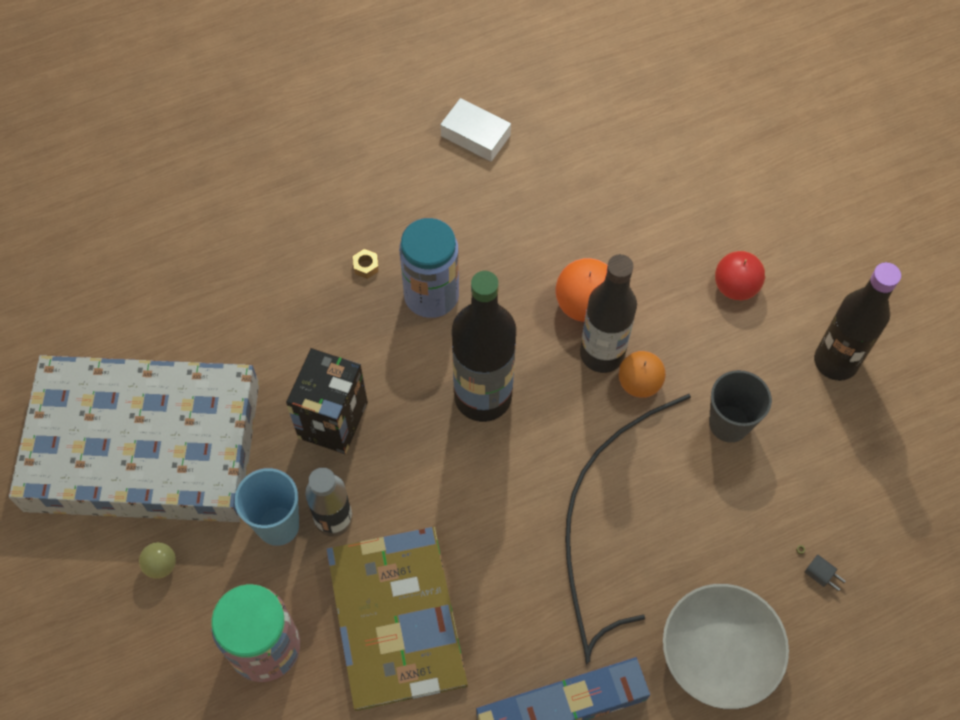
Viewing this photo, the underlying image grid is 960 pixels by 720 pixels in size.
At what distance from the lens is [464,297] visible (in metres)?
1.730

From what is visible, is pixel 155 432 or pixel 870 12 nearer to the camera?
pixel 155 432

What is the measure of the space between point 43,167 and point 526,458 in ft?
2.642

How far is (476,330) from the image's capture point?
1.457m

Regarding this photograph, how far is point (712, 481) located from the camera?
5.309ft

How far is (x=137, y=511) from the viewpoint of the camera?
61.92 inches

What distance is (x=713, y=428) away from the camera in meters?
1.628

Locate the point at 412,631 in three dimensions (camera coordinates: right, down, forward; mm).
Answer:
(-80, 321, 1519)

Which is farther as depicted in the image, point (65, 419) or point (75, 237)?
point (75, 237)

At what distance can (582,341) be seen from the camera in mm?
1656

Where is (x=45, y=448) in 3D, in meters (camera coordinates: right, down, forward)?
(-0.532, 0.108, 1.574)

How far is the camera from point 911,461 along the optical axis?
1.631m

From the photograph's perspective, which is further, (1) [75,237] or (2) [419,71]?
(2) [419,71]

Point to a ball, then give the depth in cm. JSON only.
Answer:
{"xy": [157, 560], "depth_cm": 152.9}

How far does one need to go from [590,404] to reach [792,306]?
31.2cm

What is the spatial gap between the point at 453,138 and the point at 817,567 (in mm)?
771

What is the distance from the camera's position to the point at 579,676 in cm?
147.7

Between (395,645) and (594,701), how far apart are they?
0.240m
